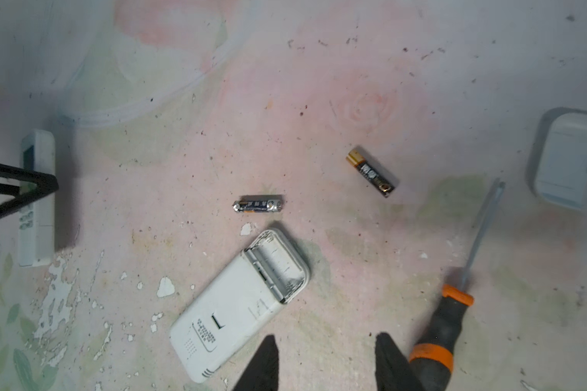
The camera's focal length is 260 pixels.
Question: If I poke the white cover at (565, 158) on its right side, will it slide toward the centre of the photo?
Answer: Yes.

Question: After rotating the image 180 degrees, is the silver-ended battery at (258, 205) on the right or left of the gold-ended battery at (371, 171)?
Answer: Right.

